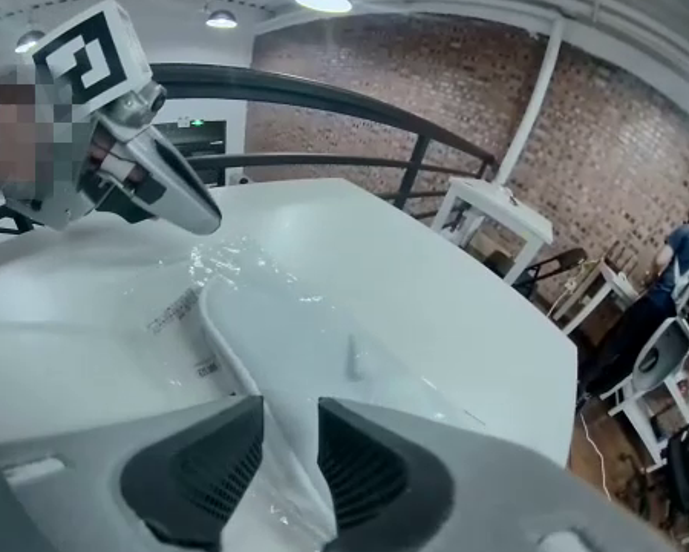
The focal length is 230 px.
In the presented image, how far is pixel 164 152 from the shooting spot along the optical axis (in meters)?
0.148

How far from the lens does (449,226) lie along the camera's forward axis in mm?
2455

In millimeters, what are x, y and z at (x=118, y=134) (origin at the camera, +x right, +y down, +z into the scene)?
(-140, -97, 91)

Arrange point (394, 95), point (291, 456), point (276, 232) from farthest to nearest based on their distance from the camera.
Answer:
point (394, 95) → point (276, 232) → point (291, 456)

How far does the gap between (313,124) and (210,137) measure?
2716 mm

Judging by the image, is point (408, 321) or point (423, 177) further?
point (423, 177)

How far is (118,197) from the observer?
0.133 meters

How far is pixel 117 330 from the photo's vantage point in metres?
0.128

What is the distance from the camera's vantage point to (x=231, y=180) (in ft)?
16.607

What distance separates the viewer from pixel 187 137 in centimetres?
389.0

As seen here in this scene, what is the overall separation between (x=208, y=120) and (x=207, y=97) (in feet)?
17.698

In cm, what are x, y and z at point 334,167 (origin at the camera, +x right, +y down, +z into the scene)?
(-11.2, -171.3, 351.3)

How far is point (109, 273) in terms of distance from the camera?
160mm

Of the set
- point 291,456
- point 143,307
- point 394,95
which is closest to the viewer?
point 291,456

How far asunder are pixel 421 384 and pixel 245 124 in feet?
20.580

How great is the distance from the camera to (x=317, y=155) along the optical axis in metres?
0.728

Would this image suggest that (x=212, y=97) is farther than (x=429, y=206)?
No

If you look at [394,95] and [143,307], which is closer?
[143,307]

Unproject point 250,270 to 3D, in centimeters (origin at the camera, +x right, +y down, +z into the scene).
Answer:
(-9.9, -0.6, 22.9)

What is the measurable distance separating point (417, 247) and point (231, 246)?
27.8cm

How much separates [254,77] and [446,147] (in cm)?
258.6

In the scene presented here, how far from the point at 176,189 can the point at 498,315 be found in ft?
1.286

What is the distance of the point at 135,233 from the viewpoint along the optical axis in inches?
8.41
